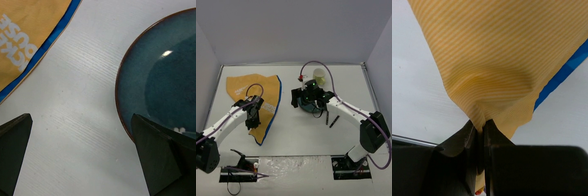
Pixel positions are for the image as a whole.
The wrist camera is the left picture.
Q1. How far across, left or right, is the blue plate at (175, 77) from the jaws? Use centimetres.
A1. Right: 13.2 cm.

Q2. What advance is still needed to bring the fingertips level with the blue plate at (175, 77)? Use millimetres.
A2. 88 mm.

